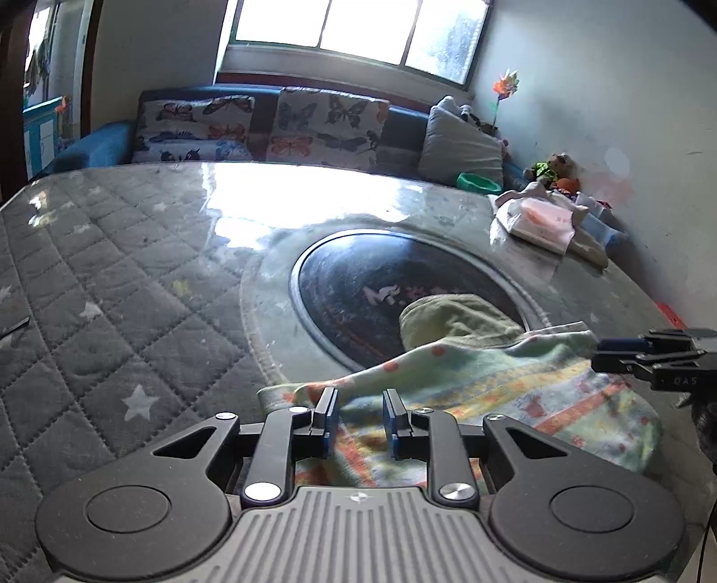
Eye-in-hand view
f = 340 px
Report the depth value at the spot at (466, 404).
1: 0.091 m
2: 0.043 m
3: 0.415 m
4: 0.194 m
4
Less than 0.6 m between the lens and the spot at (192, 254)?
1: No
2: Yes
2
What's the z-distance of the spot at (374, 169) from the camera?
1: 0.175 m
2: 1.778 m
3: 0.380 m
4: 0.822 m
2
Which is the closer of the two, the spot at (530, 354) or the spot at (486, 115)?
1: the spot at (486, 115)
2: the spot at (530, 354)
2
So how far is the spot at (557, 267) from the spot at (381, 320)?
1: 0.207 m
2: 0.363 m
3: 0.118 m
2
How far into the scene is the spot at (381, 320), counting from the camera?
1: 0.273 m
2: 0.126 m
1
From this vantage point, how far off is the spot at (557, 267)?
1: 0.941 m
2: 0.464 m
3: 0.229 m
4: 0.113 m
2
